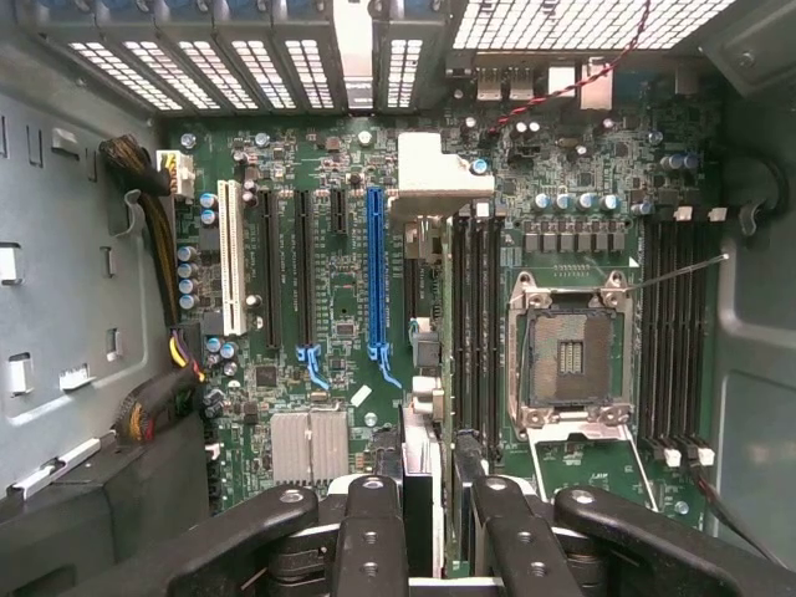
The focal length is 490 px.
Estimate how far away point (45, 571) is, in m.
0.160
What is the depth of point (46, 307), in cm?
18.3
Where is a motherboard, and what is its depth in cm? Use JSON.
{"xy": [495, 317], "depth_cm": 28.9}
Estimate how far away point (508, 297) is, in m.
0.290
